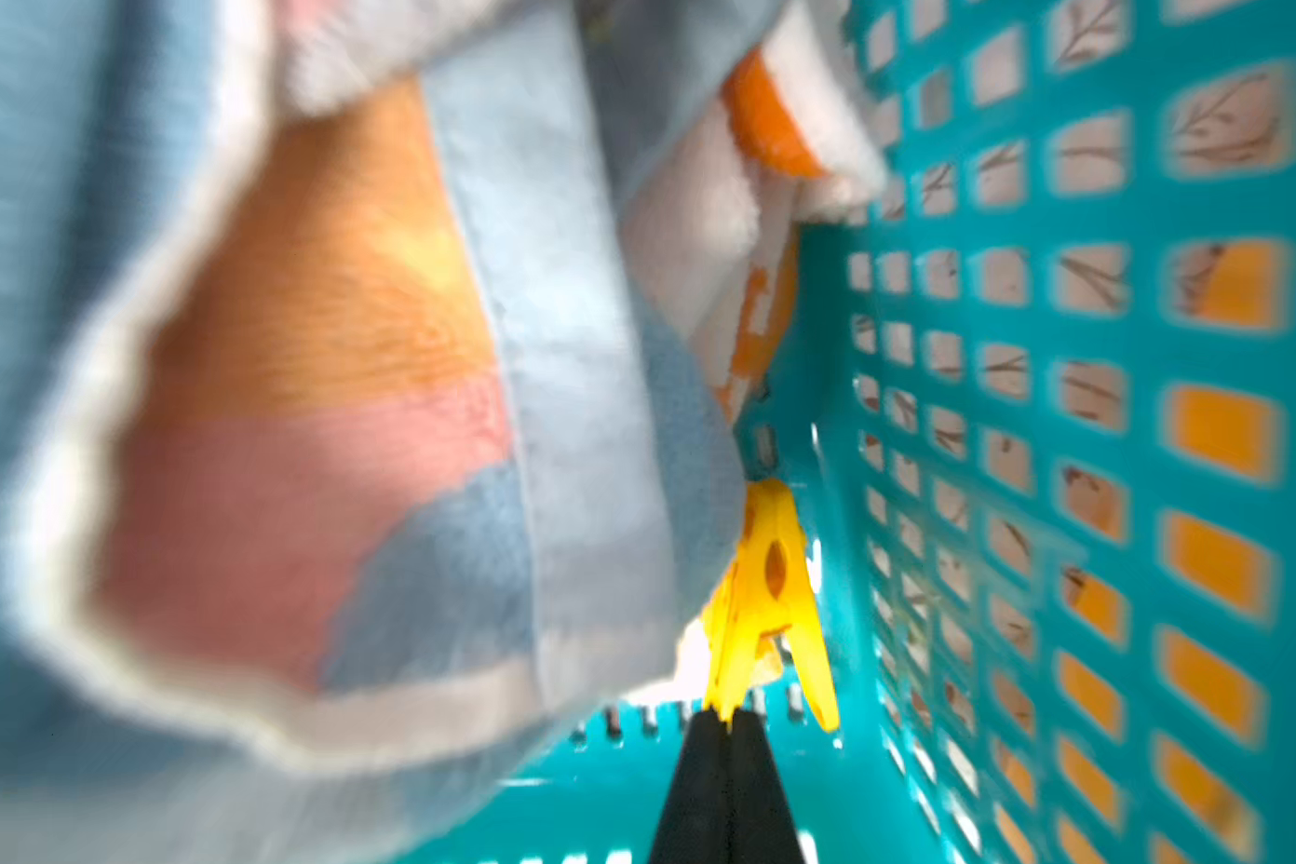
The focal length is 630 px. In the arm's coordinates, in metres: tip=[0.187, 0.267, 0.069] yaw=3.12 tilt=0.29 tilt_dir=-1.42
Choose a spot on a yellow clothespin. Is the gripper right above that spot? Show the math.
Yellow clothespin: at (761, 606)
Where the gripper would land: (737, 638)
Error right in the image ≈ 0.005 m
Error up in the image ≈ 0.006 m
Image right, in the arm's axes = (cos(yaw), sin(yaw)) = (cos(3.12), sin(3.12)) = (-1.000, 0.022)
Image up, in the arm's axes = (-sin(yaw), cos(yaw)) = (-0.022, -1.000)
Move = error right · image right + error up · image up = 0.005 · (-1.000, 0.022) + 0.006 · (-0.022, -1.000) = (-0.005, -0.006) m
Goal = tip + move = (0.187, 0.267) + (-0.005, -0.006) = (0.182, 0.261) m
Length of the move = √((-0.005)² + (-0.006)²) = 0.008 m
Lined up (within 0.02 m)? 0.008 < 0.02, so yes
